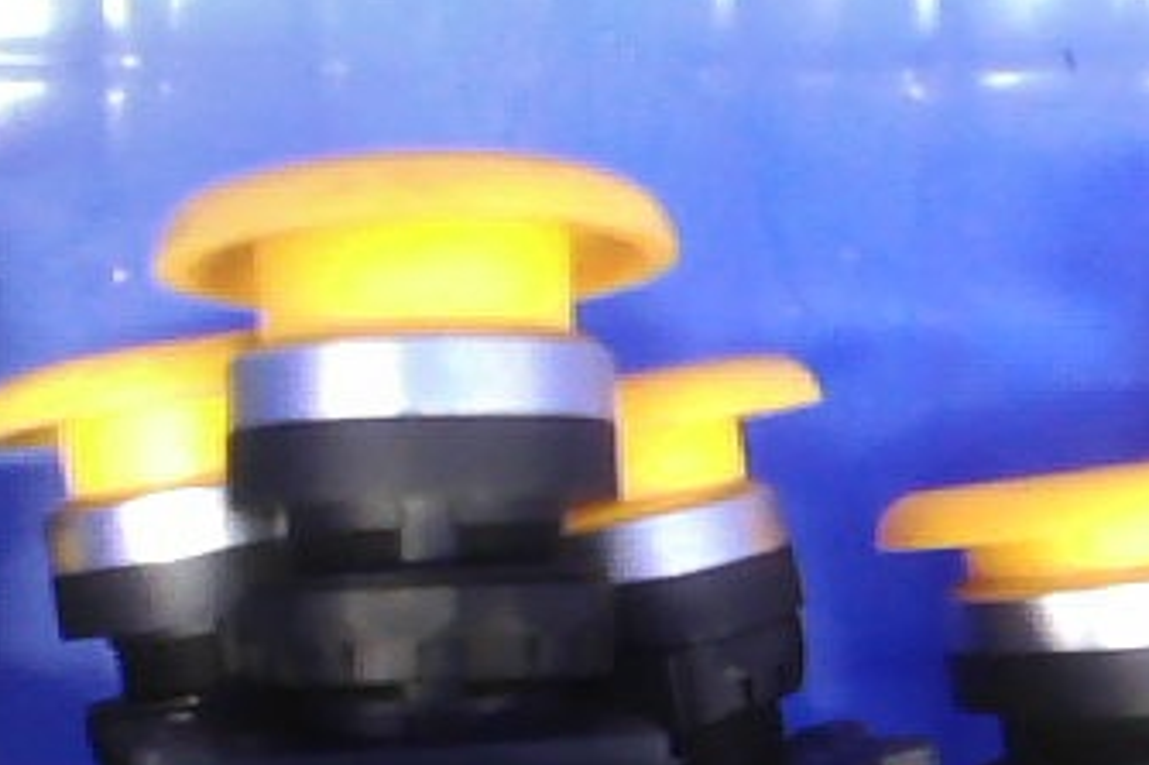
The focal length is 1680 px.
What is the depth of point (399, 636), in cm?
11.4
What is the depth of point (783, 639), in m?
0.147
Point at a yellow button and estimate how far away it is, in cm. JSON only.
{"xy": [385, 241], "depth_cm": 11.6}
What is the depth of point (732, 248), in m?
0.177
